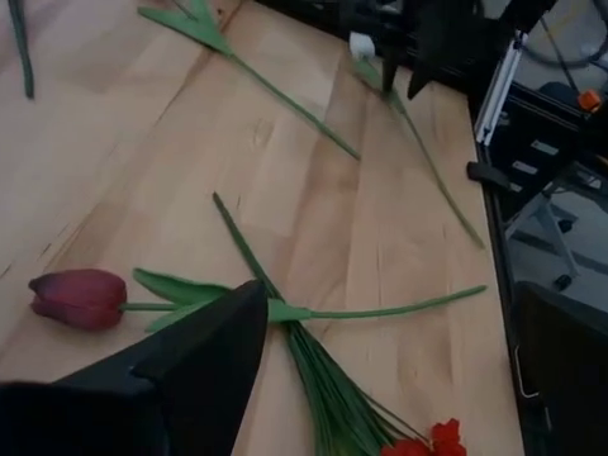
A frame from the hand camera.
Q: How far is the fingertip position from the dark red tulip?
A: Right now, the dark red tulip is 19.4 cm from the gripper tips.
